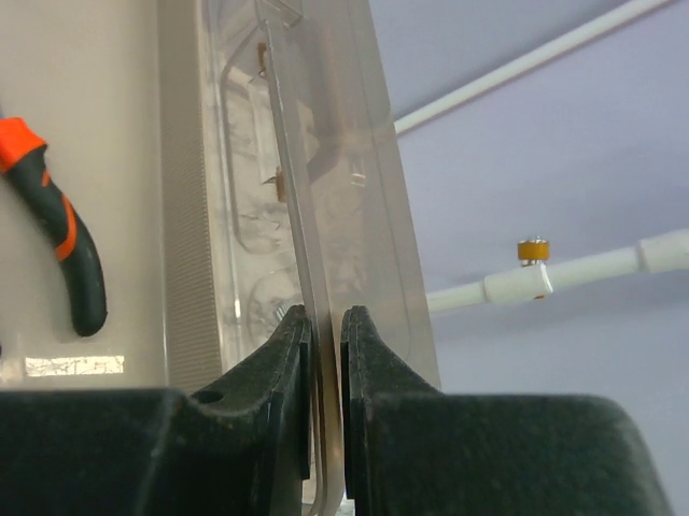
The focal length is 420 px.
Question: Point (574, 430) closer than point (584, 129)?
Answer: yes

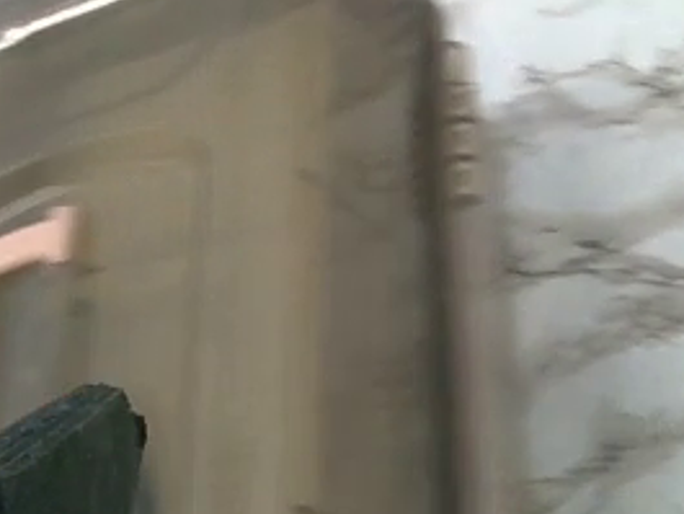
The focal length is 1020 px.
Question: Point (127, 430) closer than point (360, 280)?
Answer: yes

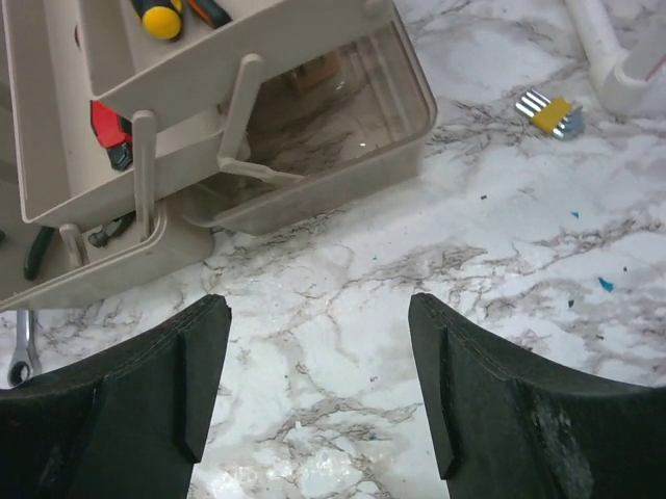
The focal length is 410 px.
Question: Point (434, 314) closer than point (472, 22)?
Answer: yes

